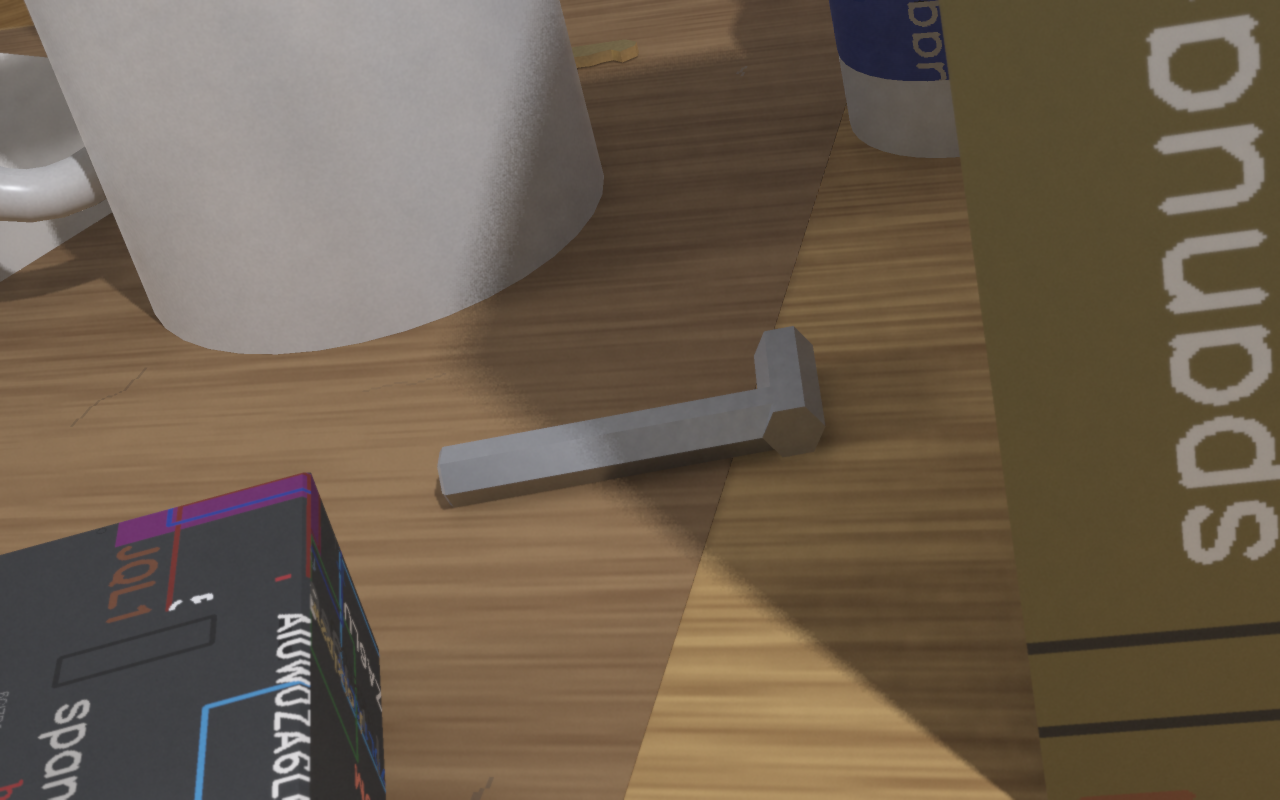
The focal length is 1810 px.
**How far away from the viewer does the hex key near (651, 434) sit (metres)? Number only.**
0.254

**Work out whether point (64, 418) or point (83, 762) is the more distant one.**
point (64, 418)

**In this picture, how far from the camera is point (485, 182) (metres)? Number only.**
0.307

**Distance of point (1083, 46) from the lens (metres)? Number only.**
0.141

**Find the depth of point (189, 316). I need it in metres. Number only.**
0.320

